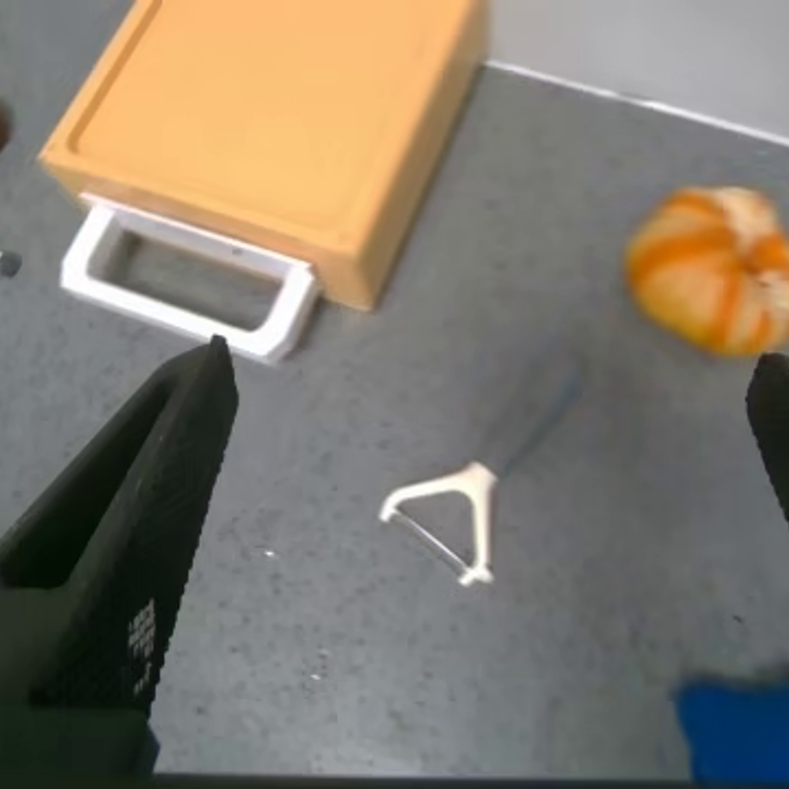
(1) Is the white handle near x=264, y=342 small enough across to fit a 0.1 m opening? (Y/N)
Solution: Y.
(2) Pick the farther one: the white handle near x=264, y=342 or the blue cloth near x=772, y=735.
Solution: The white handle.
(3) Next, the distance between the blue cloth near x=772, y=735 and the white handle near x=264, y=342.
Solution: 31.8 cm.
